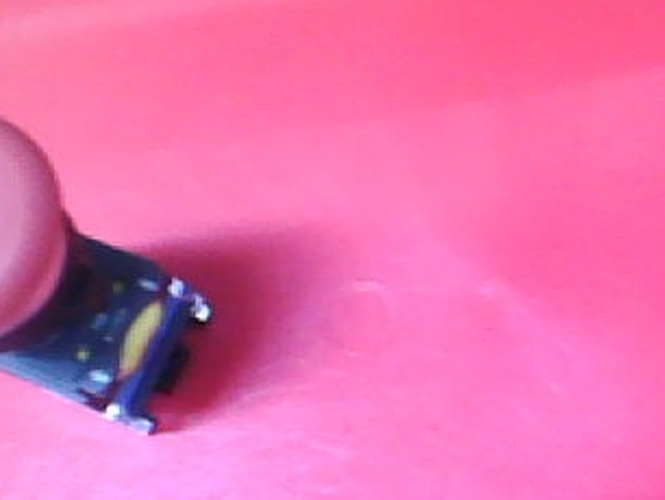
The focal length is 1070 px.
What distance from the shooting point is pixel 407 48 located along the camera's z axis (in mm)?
245

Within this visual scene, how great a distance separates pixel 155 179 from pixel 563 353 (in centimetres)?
9.8

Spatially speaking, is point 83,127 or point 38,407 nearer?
point 38,407

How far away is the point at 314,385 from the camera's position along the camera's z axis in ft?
0.727

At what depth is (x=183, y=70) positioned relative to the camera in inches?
9.96

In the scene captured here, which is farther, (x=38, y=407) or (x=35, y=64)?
(x=35, y=64)

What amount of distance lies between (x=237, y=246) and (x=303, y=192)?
19 mm

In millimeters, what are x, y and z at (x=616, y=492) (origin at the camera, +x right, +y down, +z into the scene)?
(55, 47, 203)

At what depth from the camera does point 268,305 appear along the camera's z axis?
230 millimetres

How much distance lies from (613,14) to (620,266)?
60 mm

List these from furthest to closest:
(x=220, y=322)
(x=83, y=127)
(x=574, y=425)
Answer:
(x=83, y=127)
(x=220, y=322)
(x=574, y=425)

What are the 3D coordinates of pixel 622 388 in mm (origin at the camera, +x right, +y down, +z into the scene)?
(58, 28, 210)

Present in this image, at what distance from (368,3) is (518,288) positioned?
3.04 inches

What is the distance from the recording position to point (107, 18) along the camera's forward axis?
26.2cm

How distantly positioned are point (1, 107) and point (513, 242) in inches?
4.84

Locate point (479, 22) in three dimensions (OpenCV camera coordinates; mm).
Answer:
(33, -51, 244)

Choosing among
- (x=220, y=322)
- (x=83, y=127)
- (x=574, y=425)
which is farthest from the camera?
(x=83, y=127)

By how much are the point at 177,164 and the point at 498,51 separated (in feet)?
0.250

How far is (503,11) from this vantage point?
244mm

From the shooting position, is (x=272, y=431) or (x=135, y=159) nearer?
(x=272, y=431)

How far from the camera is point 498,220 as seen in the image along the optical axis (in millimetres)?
227

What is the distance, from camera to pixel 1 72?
0.261 meters

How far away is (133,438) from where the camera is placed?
0.224 metres
